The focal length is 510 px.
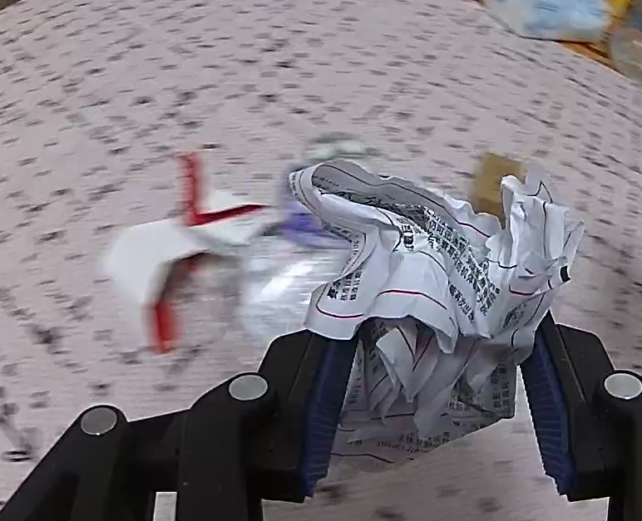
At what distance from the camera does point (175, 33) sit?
378 mm

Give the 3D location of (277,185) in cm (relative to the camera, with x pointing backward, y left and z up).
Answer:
(-29.3, 2.6, 4.2)

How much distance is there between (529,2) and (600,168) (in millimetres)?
219

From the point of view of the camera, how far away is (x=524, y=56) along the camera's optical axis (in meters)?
0.452

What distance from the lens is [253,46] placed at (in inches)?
14.94

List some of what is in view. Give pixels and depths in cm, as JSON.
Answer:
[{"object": "crumpled paper ball", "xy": [432, 262], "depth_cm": 9.1}, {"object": "table", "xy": [16, 95], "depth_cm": 30.5}]

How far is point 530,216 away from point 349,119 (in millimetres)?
272

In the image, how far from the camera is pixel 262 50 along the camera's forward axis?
378mm

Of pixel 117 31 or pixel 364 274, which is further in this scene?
pixel 117 31

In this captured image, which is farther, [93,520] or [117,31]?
[117,31]

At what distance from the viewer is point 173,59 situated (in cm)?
35.5

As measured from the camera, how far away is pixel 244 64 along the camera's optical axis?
36.4 centimetres

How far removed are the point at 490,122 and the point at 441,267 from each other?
31.6cm

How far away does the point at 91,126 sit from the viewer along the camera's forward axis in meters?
0.299

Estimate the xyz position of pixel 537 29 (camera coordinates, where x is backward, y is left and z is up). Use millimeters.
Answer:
(-471, -228, 245)

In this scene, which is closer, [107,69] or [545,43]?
[107,69]

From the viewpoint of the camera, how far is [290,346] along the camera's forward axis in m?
0.100

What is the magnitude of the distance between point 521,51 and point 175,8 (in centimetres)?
34.2
